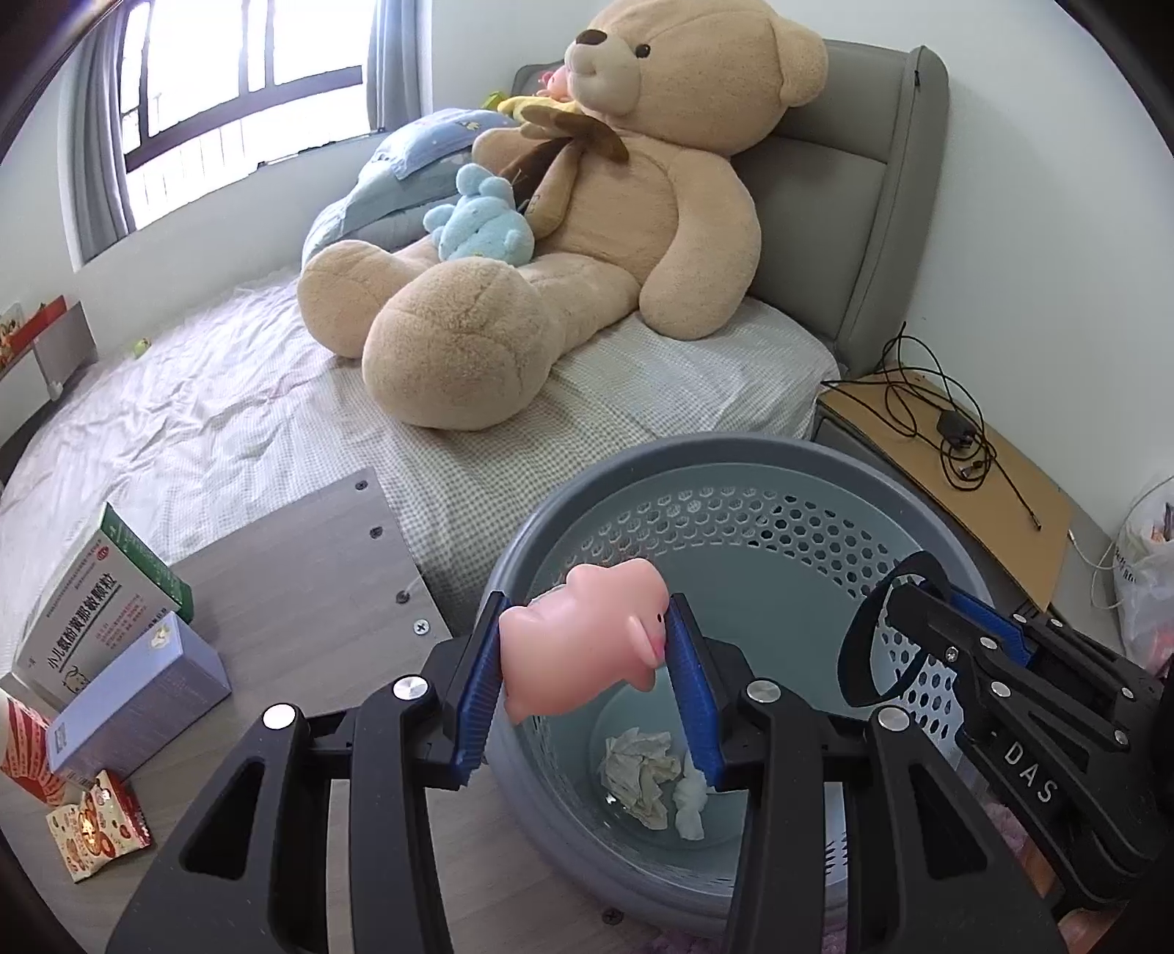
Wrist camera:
Looking at the picture, what's the actual width of the pink pig toy located at 588,634? Answer: 3.9 cm or so.
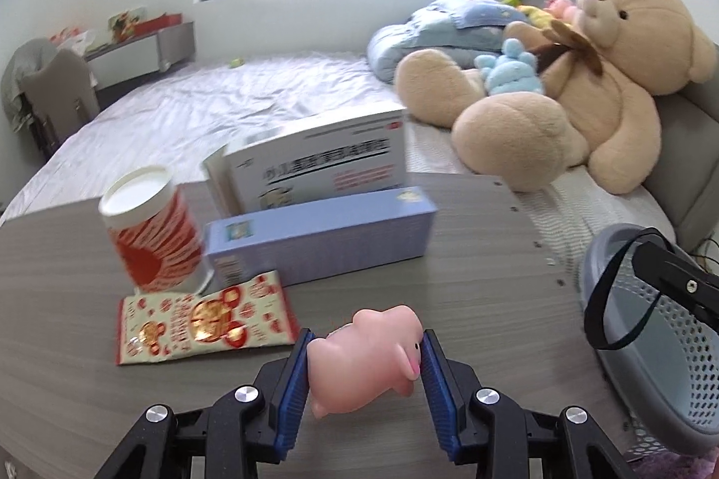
Looking at the picture, what's the actual width of the blue carton located at 315,239? Answer: 5.1 cm or so.
